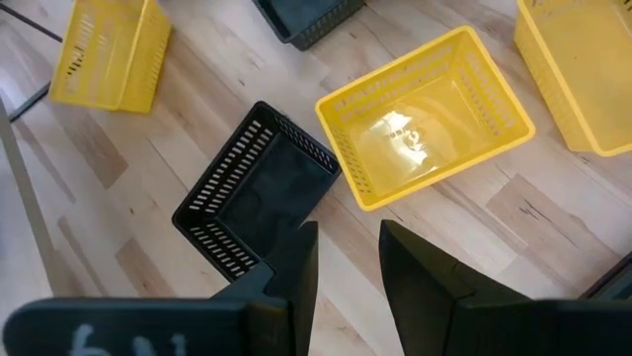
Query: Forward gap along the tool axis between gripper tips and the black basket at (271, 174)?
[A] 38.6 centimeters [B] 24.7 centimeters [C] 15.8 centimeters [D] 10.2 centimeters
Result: [B] 24.7 centimeters
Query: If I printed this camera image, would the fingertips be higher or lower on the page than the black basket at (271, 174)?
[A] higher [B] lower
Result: [B] lower
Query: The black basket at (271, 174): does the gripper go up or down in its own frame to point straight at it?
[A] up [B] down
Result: [B] down
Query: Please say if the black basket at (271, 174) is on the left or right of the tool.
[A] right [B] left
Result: [B] left
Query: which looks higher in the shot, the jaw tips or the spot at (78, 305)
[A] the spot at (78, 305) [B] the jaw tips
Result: [B] the jaw tips
